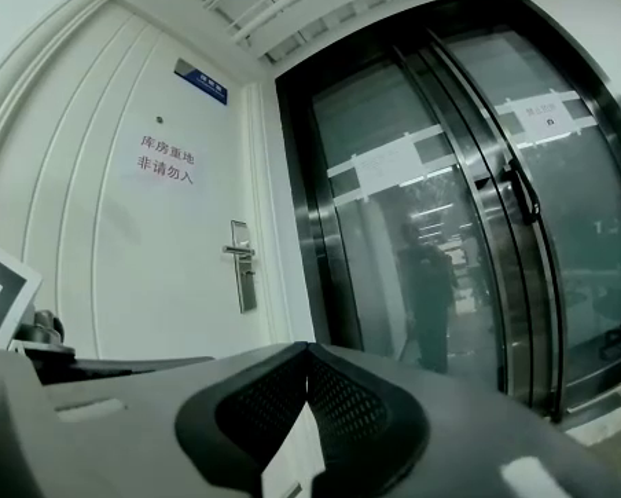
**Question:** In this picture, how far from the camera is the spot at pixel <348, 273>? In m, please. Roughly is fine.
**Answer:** Close to 1.02 meters.

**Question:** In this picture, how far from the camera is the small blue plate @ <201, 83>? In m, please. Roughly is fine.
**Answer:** Close to 0.69 meters.

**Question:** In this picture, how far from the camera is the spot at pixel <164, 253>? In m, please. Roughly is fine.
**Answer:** Close to 0.50 meters.

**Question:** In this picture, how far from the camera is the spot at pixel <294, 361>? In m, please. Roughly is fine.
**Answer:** Close to 0.10 meters.

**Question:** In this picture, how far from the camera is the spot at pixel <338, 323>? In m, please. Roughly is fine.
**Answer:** Close to 1.01 meters.

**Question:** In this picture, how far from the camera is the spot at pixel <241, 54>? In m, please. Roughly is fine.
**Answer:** Close to 0.97 meters.

